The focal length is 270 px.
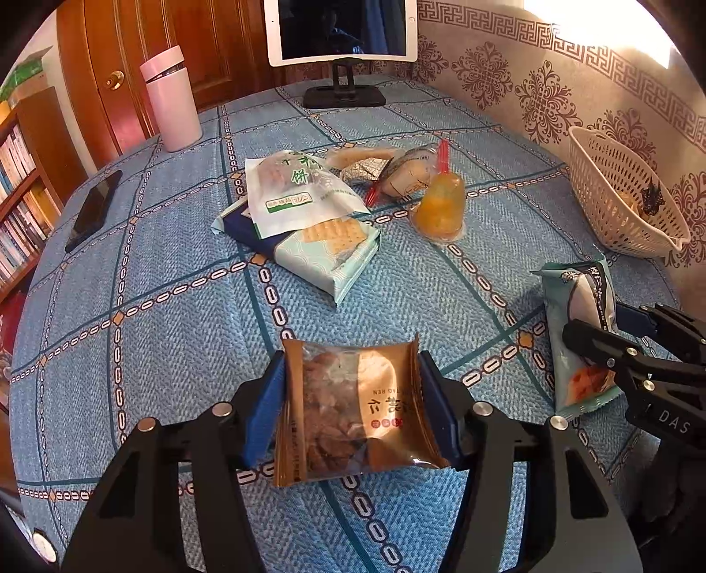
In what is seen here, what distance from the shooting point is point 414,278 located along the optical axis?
0.168 m

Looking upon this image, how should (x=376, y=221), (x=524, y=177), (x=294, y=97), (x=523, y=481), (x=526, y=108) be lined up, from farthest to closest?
(x=294, y=97) → (x=526, y=108) → (x=524, y=177) → (x=376, y=221) → (x=523, y=481)

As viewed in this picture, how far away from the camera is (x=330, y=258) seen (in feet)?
0.511

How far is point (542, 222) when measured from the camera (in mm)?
199

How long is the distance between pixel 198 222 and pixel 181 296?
0.257 feet

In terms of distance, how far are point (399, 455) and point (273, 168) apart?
203 mm

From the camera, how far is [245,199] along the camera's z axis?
7.60 inches

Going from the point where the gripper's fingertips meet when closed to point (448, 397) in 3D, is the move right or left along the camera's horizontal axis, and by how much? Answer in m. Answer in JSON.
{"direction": "right", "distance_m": 0.032}

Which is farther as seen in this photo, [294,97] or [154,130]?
[154,130]

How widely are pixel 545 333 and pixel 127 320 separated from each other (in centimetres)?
29.1

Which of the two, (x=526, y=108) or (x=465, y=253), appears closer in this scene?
(x=465, y=253)

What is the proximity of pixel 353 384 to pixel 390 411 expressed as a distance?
0.060 feet

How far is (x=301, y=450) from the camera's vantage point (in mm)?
87

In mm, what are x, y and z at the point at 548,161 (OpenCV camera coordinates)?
(271, -174, 267)

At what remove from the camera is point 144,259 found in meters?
0.183

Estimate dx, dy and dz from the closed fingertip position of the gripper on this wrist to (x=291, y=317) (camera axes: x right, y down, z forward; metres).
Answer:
(-0.034, -0.018, 0.023)

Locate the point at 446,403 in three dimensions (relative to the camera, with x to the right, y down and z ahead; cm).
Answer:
(3.1, 3.6, 7.8)

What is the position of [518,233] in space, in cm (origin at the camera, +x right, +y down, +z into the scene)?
(14.0, -4.7, 19.2)

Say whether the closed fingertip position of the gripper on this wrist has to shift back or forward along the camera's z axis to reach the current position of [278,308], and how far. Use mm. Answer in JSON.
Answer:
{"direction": "forward", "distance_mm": 26}

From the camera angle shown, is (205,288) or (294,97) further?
(294,97)

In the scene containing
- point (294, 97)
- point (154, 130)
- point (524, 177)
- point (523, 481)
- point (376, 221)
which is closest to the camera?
point (523, 481)

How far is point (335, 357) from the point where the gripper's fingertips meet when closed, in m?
0.025

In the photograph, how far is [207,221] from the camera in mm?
203

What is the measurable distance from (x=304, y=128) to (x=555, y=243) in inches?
12.49

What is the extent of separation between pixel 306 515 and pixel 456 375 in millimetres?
104

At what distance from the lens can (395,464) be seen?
0.088 metres

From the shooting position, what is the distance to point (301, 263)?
155mm
